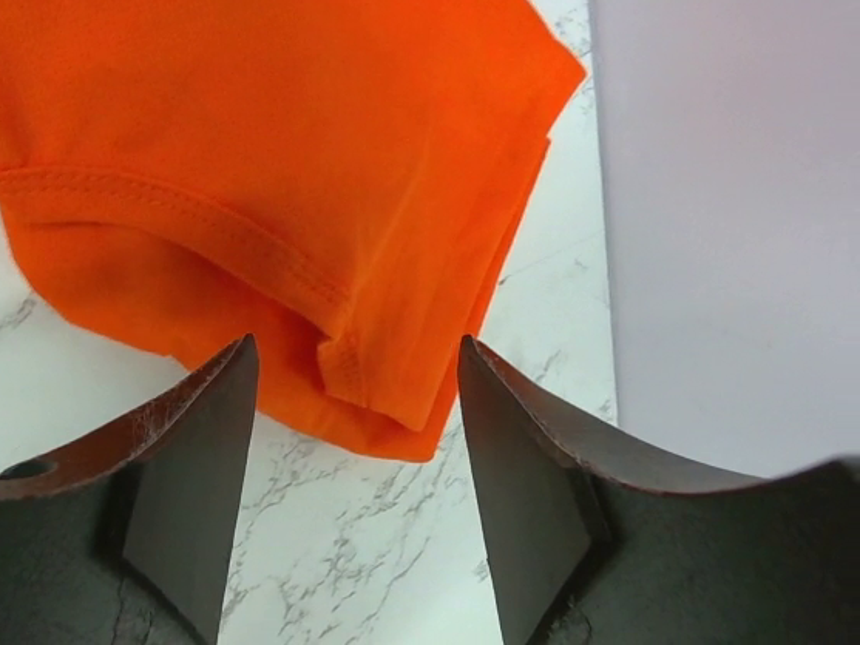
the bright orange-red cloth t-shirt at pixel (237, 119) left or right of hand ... left
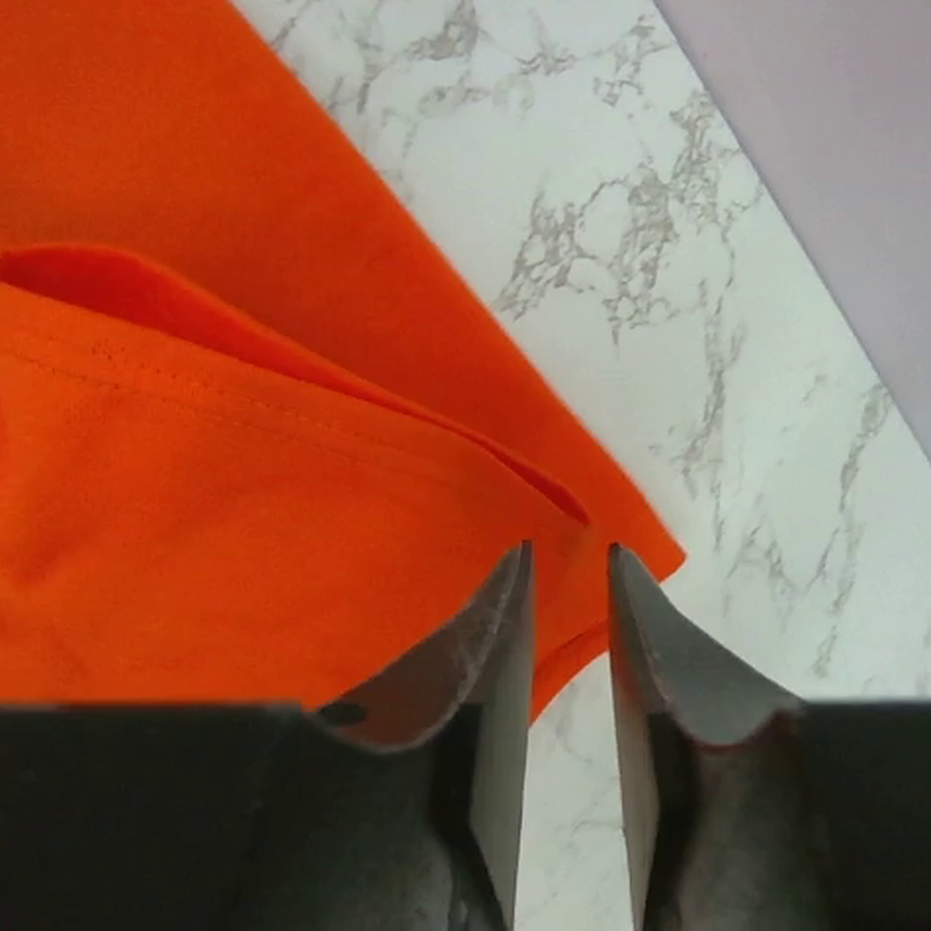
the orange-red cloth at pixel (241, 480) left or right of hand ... left
